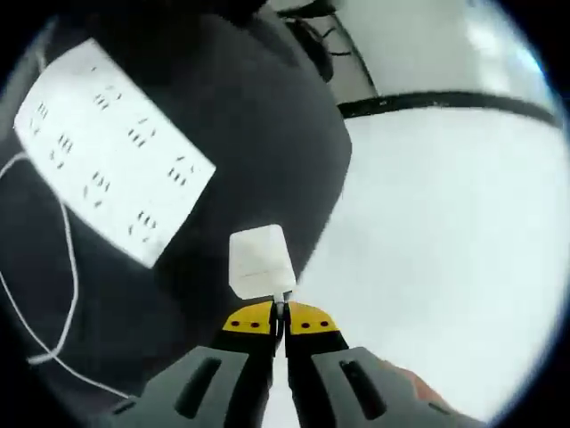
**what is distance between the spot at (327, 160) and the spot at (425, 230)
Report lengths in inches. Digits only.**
8.8

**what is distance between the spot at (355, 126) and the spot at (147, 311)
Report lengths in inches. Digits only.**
25.2

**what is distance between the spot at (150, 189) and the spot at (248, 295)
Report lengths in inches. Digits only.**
4.0

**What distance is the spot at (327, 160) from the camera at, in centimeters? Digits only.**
35.5

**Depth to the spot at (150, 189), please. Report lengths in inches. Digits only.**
4.2

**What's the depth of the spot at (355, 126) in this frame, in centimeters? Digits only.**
51.4

